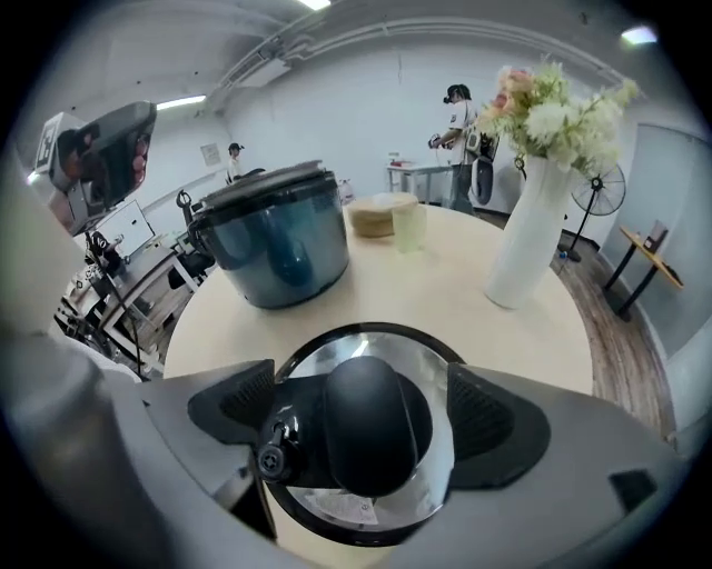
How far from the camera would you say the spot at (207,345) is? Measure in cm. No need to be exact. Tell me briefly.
Roughly 24 centimeters.
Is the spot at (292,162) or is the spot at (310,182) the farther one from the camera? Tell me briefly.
The spot at (292,162) is the farther one.
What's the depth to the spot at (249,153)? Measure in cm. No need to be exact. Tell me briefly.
Around 321 centimeters.
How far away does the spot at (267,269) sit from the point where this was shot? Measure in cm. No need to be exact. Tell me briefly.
Close to 21 centimeters.
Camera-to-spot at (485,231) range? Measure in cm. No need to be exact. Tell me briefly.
44 centimeters, roughly.
